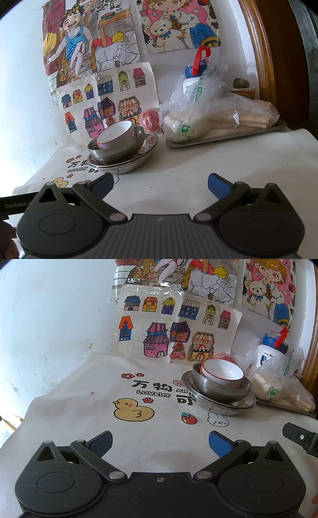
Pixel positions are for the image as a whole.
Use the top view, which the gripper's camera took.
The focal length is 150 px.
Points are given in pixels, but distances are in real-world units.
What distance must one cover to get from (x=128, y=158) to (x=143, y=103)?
25.8cm

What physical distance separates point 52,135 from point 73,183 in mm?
383

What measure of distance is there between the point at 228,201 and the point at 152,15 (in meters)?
0.544

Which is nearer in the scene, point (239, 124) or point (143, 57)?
point (239, 124)

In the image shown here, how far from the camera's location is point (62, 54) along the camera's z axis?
39.0 cm

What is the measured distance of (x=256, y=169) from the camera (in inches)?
7.55

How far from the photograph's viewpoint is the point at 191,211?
162 millimetres

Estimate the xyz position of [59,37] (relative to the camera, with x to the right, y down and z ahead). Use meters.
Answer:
(-0.389, -0.386, 0.357)

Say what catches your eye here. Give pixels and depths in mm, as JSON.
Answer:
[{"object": "steel bowl", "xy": [117, 149], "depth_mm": 260}, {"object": "steel tray", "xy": [228, 135], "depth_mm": 286}]

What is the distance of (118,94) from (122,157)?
0.923ft

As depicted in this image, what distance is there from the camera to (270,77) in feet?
1.074

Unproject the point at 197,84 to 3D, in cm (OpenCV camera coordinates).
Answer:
(7.9, -11.6, 29.4)

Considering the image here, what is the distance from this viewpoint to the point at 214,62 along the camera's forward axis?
0.285 m

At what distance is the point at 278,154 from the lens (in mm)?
201

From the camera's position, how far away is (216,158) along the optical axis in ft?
0.823

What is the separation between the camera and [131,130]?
0.961 ft

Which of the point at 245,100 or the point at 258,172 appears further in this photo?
the point at 245,100

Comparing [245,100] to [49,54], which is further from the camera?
[49,54]
